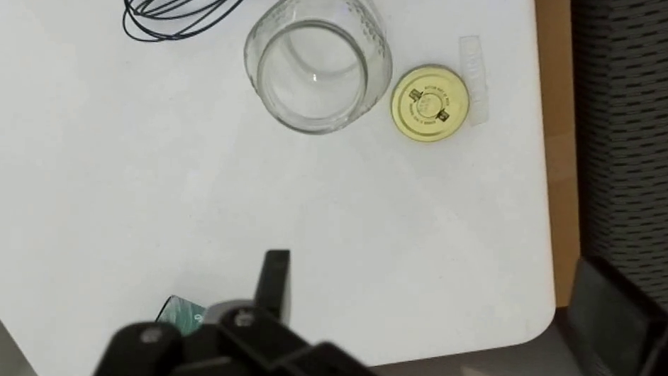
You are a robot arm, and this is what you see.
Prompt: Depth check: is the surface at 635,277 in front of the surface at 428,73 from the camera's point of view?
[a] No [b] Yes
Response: [a]

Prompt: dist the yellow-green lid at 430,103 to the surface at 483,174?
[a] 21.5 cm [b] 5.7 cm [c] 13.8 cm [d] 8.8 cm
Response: [d]

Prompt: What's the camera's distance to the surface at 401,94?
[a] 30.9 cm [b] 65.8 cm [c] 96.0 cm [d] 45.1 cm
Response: [d]

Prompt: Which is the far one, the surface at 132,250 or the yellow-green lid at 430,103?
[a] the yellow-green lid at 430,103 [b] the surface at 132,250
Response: [b]

